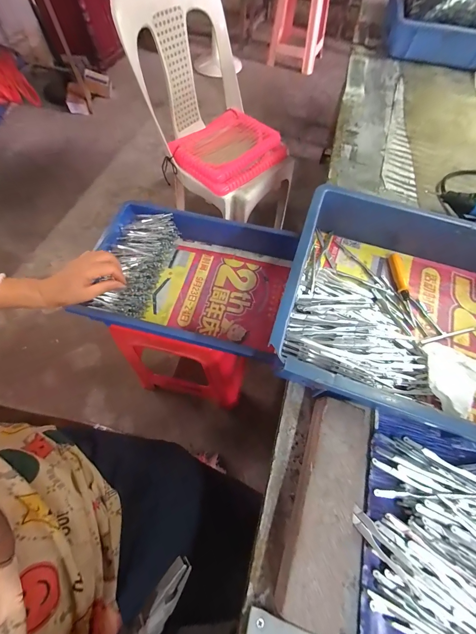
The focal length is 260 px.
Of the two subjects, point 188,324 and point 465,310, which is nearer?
point 465,310

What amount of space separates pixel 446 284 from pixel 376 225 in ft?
0.460

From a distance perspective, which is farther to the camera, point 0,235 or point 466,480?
point 0,235

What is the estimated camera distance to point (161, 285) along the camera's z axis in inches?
22.59

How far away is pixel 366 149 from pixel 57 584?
0.819 meters

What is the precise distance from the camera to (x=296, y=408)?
0.308m

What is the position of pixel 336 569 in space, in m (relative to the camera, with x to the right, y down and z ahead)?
(0.085, 0.218, 0.223)

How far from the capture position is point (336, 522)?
235 millimetres

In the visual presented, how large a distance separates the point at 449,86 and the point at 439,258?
65.2 cm

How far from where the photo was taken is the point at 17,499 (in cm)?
24.6

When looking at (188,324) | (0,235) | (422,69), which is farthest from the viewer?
(0,235)

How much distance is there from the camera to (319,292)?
1.172 feet

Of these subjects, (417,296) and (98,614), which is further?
(417,296)

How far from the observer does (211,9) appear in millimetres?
791

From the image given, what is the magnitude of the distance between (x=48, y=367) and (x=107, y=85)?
205.7cm

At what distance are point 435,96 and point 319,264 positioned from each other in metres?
0.675

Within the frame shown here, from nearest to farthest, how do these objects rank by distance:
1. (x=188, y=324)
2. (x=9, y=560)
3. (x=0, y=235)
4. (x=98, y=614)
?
(x=9, y=560) → (x=98, y=614) → (x=188, y=324) → (x=0, y=235)

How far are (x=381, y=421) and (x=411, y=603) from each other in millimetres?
152

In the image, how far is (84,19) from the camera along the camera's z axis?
179.7cm

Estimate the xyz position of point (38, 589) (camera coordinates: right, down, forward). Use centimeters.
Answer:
(-18.3, 25.1, 23.8)

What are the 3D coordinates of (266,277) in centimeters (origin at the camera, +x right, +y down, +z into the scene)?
(6.4, -8.9, 58.9)

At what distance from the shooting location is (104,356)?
98.2 centimetres

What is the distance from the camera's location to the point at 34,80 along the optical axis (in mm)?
1808
